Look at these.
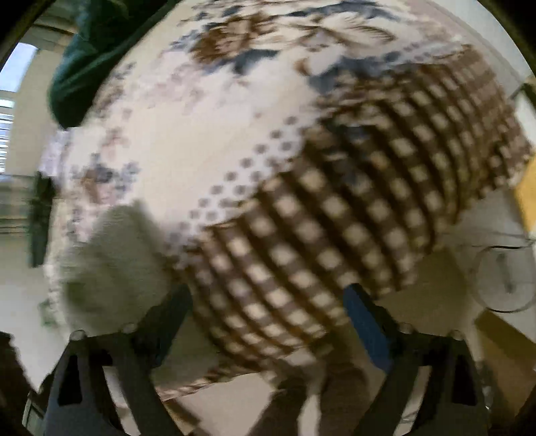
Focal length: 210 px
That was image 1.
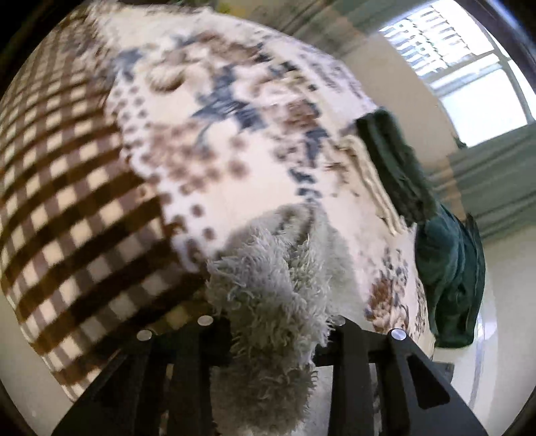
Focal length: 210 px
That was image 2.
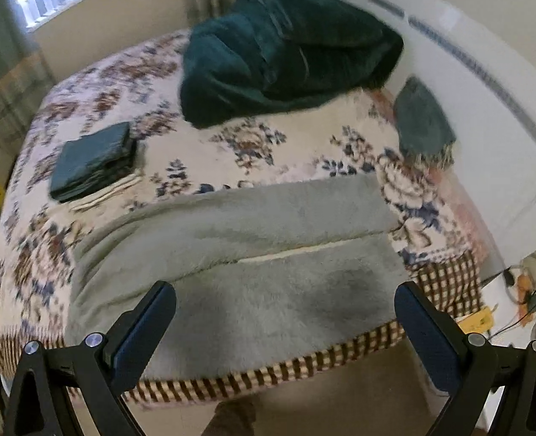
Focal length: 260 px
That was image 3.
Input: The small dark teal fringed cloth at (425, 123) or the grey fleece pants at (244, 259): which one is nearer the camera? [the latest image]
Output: grey fleece pants
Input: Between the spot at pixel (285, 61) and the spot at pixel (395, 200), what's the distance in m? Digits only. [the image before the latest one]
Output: 0.500
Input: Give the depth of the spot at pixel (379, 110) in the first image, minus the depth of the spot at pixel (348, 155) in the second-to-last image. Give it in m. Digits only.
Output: -0.302
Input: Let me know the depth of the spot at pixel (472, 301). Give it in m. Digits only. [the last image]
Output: 0.510
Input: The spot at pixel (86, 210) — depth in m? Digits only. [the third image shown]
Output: 0.625
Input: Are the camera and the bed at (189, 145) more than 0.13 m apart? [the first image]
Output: yes
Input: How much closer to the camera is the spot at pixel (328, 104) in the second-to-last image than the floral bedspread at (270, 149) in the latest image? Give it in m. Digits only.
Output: 0.215
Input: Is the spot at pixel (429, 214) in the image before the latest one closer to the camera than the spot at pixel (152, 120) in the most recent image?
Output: yes
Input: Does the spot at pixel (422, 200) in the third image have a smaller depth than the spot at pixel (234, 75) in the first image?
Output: no
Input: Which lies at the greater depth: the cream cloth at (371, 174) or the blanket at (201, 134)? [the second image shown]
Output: cream cloth
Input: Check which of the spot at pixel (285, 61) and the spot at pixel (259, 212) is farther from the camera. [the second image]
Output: spot at pixel (285, 61)
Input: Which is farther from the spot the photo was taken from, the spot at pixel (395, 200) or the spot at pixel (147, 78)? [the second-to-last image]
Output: spot at pixel (395, 200)
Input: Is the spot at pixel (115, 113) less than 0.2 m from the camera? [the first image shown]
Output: no
